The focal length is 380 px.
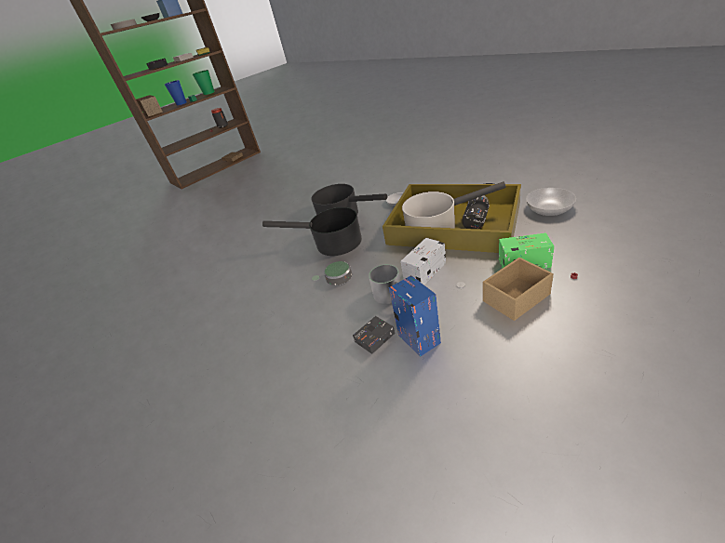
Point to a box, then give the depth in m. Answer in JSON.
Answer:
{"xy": [424, 260], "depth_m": 1.053}

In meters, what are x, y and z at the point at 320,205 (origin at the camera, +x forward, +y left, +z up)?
(1.416, 0.156, 0.247)

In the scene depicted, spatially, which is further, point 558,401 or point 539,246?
point 539,246

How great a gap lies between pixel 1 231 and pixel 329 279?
2.211 meters

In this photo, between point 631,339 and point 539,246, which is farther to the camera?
point 539,246

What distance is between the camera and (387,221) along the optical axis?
1259mm

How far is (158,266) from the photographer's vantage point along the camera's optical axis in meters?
1.482

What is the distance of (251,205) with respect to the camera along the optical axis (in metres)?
1.765

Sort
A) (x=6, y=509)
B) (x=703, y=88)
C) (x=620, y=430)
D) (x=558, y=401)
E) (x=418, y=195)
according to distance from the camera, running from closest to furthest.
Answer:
(x=620, y=430) → (x=558, y=401) → (x=6, y=509) → (x=418, y=195) → (x=703, y=88)

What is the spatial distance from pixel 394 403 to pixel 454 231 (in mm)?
571

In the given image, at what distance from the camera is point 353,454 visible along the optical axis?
0.739 metres

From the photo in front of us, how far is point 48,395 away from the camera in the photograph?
1038 millimetres

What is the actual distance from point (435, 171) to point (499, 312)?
0.897m

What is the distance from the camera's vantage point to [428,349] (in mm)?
894

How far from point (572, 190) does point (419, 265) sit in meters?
0.704

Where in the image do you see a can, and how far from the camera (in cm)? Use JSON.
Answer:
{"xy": [338, 273], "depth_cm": 115.3}

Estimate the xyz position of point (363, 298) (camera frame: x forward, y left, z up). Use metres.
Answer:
(1.093, -0.003, -0.079)

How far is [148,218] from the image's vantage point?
1.887m

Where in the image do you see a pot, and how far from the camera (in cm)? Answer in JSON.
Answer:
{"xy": [329, 224], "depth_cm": 139.9}

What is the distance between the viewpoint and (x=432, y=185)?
140.2cm
